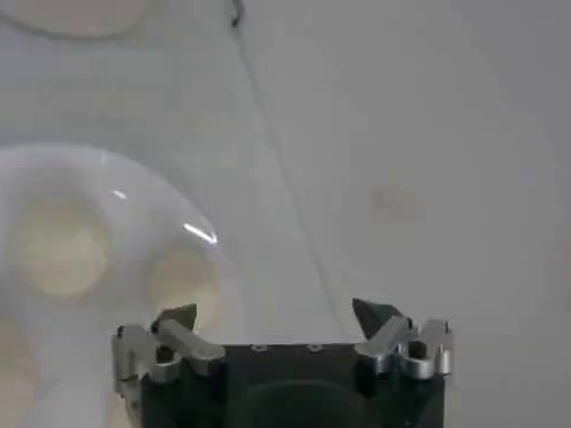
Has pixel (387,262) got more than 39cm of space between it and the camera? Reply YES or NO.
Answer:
YES
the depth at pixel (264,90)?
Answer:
59.8cm
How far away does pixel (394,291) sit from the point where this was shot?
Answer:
51.4cm
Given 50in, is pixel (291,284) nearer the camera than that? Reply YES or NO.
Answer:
YES
